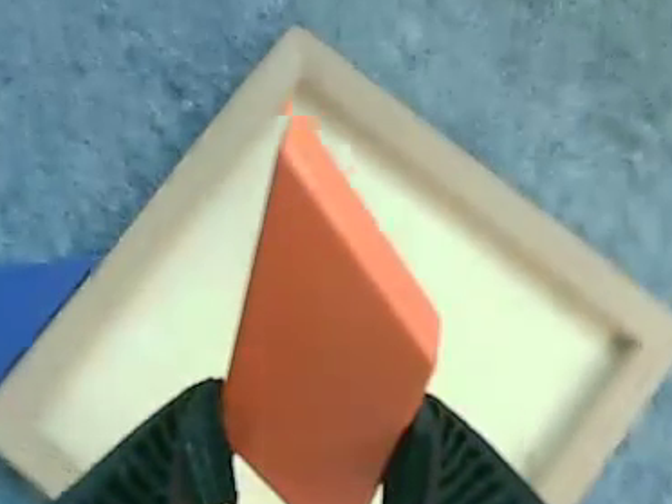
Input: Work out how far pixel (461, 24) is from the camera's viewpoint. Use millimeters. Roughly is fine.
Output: 211 millimeters
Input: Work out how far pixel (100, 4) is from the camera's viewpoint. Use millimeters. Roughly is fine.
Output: 208 millimeters
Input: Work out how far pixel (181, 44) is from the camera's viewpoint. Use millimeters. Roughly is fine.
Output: 208 millimeters
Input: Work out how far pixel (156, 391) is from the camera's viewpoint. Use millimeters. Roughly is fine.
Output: 193 millimeters
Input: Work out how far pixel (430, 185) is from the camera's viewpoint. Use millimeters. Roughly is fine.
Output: 198 millimeters
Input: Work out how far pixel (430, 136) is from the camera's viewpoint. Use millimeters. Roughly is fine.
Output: 198 millimeters
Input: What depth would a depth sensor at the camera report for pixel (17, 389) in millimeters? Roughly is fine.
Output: 186 millimeters
